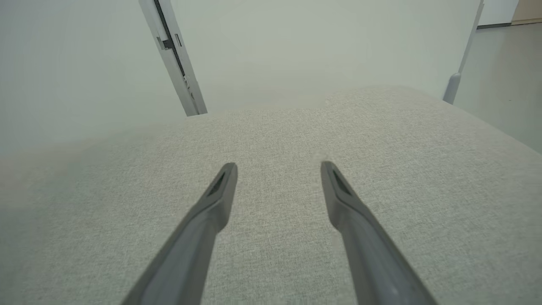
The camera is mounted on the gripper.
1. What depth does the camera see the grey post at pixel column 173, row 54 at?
The depth is 63.7 centimeters.
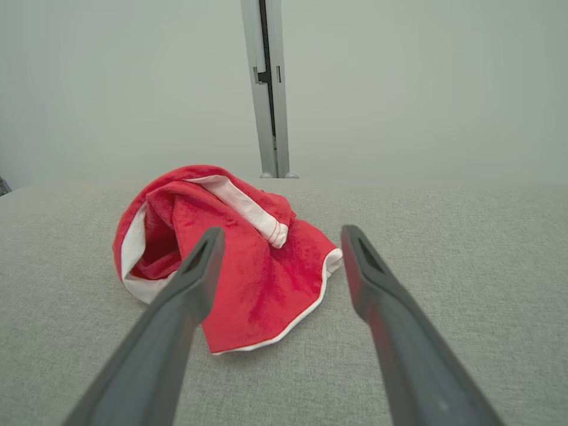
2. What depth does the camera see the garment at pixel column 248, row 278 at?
The depth is 21.9 centimeters.
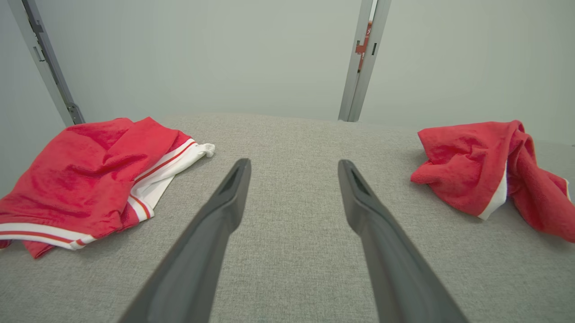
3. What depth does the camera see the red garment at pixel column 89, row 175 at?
The depth is 22.8 centimeters.
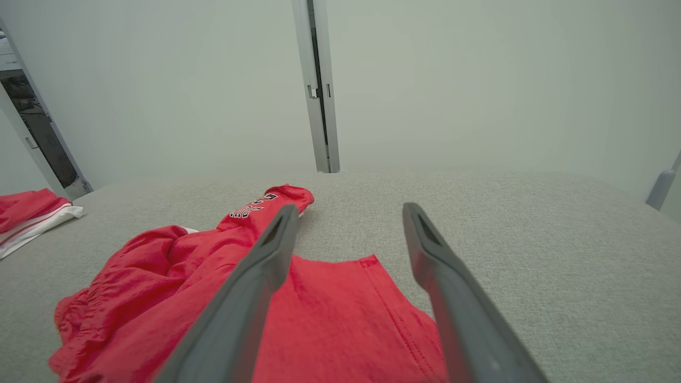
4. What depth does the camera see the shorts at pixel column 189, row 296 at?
The depth is 21.4 centimeters.
